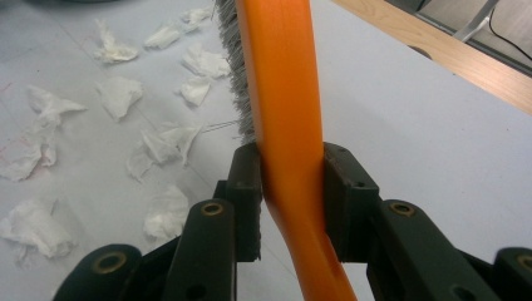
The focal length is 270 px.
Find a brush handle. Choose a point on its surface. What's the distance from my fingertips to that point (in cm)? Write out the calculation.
Where the fingertips would meet: pixel (287, 166), depth: about 11.2 cm
Brush handle: pixel (282, 107), depth: about 8.8 cm
Ahead = object depth - fingertip depth = 8.8 - 11.2 = -2.4 cm
Right of the fingertips: about -0.3 cm
Down from the fingertips: about -2.0 cm
Straight-line distance = sqrt(ahead^2 + right^2 + down^2) = sqrt((-2.4)^2 + (-0.3)^2 + (-2.0)^2) = 3.1 cm
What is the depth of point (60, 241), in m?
0.20
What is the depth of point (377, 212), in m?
0.07
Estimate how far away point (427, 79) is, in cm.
30.9
